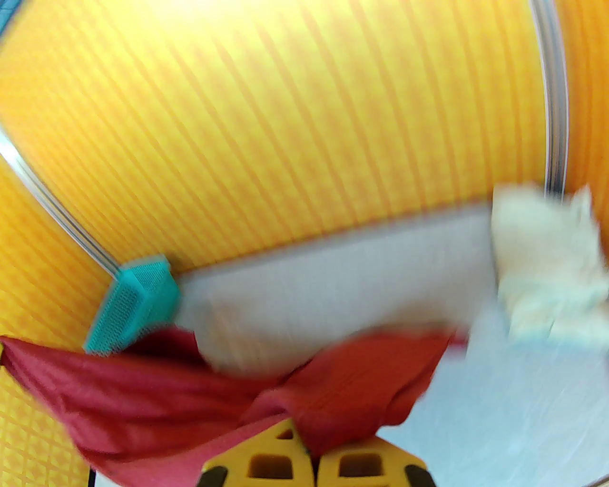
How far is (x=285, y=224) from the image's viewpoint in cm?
69.3

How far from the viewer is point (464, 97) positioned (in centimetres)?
43.1

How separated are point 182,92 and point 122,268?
2.019ft

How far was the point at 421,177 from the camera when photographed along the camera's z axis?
0.569 meters

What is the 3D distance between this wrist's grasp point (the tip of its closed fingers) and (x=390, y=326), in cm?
44.4

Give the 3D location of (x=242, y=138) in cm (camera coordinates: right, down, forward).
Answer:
(-11.3, -21.9, 54.1)

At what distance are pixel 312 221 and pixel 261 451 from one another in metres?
0.627

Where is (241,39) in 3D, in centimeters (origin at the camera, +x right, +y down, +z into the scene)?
(-10.0, -34.6, 40.1)

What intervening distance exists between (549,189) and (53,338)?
4.155 feet

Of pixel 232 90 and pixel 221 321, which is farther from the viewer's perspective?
pixel 221 321

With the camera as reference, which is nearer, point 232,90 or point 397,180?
point 232,90

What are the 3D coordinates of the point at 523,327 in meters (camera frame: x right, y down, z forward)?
(0.334, 0.105, 0.393)

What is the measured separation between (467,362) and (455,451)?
5.40 inches

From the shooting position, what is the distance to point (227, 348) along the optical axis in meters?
0.618

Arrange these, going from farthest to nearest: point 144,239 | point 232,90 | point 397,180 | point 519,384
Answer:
point 144,239 > point 397,180 > point 232,90 > point 519,384

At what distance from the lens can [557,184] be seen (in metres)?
0.486

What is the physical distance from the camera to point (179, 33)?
0.387 meters

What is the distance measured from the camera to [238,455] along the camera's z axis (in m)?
0.064

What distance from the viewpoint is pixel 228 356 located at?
0.603 meters

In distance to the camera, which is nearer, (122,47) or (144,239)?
(122,47)

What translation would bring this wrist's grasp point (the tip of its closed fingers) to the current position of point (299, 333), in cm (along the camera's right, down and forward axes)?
(-1.3, 8.5, 48.4)

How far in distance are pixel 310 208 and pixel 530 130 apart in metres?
0.485

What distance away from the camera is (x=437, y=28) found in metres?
0.350

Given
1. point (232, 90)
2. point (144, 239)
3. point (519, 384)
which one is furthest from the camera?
point (144, 239)

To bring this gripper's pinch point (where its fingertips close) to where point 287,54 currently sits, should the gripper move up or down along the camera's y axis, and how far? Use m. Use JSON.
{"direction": "up", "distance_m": 0.367}

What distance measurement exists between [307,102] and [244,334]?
17.82 inches

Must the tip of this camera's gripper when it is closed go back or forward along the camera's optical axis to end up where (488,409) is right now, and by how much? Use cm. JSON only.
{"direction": "forward", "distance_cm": 25.9}
